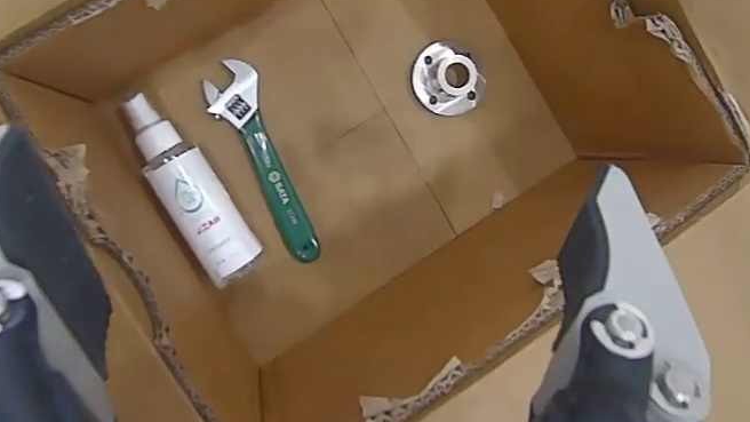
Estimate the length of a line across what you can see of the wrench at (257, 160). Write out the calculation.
Actual span ≈ 13.2 cm
Opposite edges: (228, 82), (293, 256)
Span in pixels = √((293 - 228)² + (256 - 82)²) = 186 px
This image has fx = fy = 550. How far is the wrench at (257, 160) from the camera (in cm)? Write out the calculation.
Distance = focal length × actual span / span in pixels = 550 × 13.2 / 186 = 39.0 cm
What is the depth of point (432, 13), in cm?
42.0
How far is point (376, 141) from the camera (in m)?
0.411
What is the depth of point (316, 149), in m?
0.403
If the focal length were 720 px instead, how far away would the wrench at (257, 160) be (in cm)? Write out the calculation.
Distance = focal length × actual span / span in pixels = 720 × 13.2 / 186 = 51.1 cm
